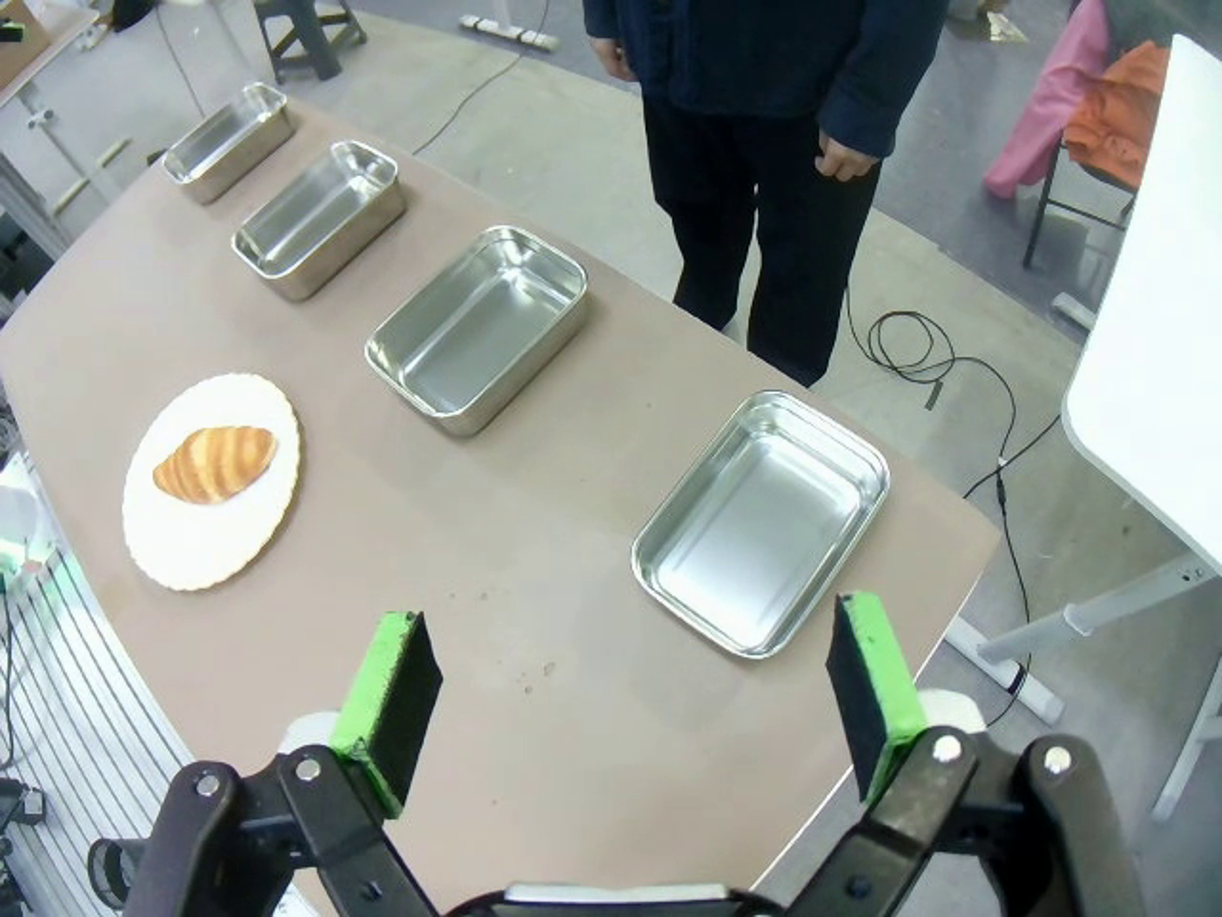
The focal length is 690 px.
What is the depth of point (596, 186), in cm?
191.8
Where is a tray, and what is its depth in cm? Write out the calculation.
Pixel: (745, 545)
Edge pixels: (690, 470), (834, 574)
Apparent size = sqrt((834 - 690)^2 + (574 - 470)^2) = 178 px
Physical size: about 13.7 cm
Depth = focal length * physical size / apparent size = 690 * 13.7 / 178 = 53.1 cm
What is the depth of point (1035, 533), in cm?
137.9
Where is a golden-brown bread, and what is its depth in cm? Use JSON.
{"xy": [218, 463], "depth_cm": 56.3}
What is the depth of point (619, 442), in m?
0.569
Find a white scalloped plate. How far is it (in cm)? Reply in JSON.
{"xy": [188, 545], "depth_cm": 56.1}
